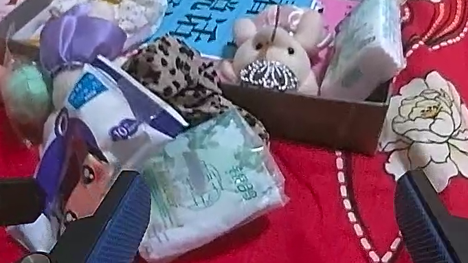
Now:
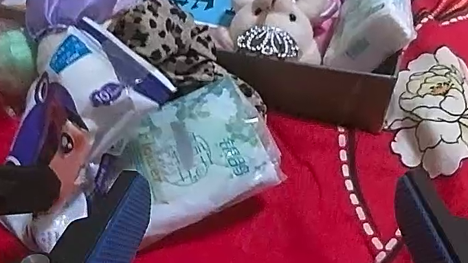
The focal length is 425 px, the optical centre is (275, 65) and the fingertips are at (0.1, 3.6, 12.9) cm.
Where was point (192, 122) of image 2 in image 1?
[203, 152]
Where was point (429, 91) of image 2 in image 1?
[420, 115]
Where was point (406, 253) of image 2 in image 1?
[404, 262]
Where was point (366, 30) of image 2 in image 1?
[359, 61]
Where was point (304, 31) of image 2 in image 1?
[301, 63]
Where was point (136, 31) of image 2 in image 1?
[149, 69]
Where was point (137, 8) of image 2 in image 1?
[149, 48]
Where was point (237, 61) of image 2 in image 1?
[241, 94]
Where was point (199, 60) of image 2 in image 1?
[206, 94]
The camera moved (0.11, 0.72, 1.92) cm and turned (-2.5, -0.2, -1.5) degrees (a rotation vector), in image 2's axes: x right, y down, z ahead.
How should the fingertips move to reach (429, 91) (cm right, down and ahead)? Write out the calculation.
Same point in image 1: (420, 115)
Lens distortion: small
With the camera's turn undone = (420, 115) rotated by (2.5, 0.2, 1.5) degrees = (420, 100)
Parallax in x = 420 - 429 = -9 px, too small to triangulate
Depth: about 23.3 cm
Right of the camera: about 8.9 cm
Down from the camera: about 1.5 cm
From the fingertips = (right, down, depth) - fingertips = (8.9, 1.5, 23.3) - (0.1, 3.6, 12.9) = (8.8, -2.1, 10.4) cm
Would closing now pinch that exact spot? no
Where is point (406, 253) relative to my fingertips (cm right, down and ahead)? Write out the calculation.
Same point in image 1: (404, 262)
Lens distortion: too large to triangulate
Depth: about 17.2 cm
Right of the camera: about 5.9 cm
Down from the camera: about 8.5 cm
From the fingertips = (right, down, depth) - fingertips = (5.9, 8.5, 17.2) - (0.1, 3.6, 12.9) = (5.8, 4.9, 4.3) cm
Would closing now pinch that exact spot? no
